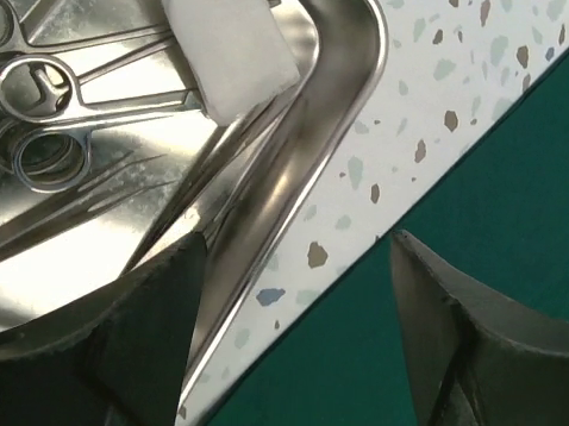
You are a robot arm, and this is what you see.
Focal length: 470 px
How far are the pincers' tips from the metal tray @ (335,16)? about 135 mm
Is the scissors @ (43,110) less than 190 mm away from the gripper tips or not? yes
